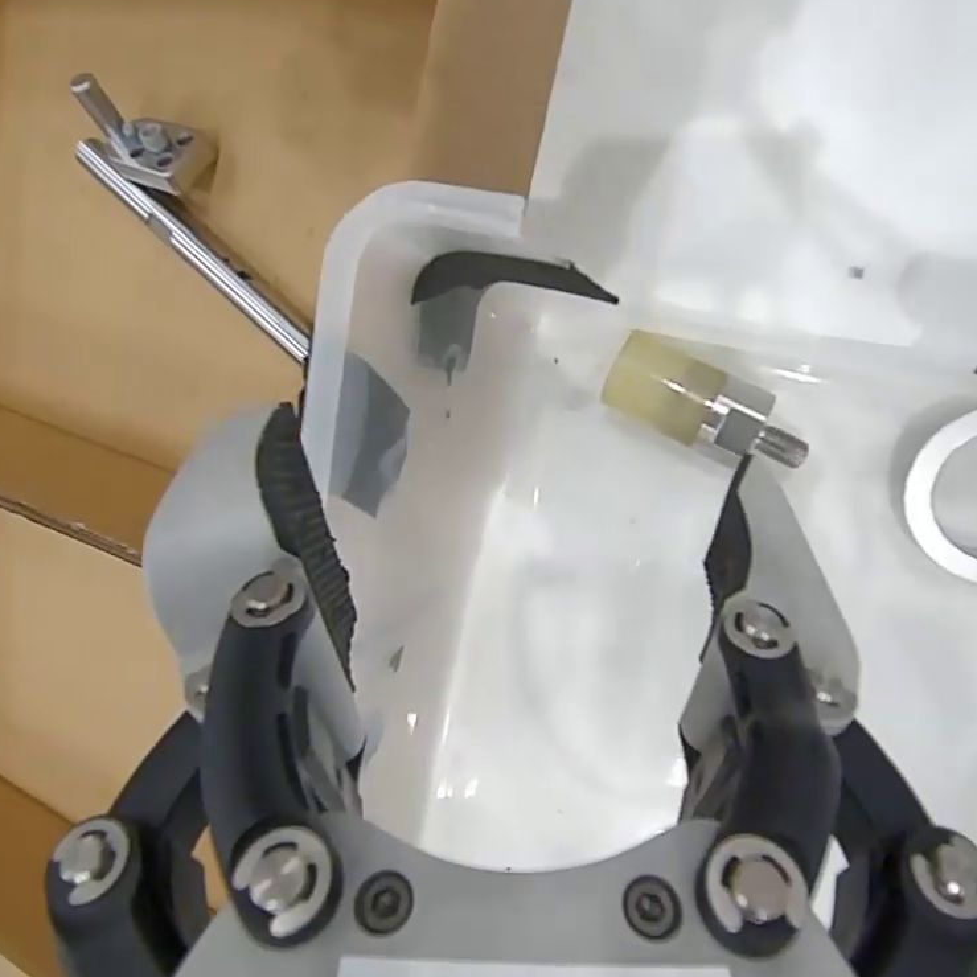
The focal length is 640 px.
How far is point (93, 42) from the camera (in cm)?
26.2
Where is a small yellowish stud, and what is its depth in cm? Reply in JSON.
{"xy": [697, 402], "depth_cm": 18.0}
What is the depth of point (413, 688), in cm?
22.0
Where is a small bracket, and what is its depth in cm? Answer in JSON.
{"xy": [159, 148], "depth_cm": 23.8}
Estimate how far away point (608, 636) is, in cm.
21.9
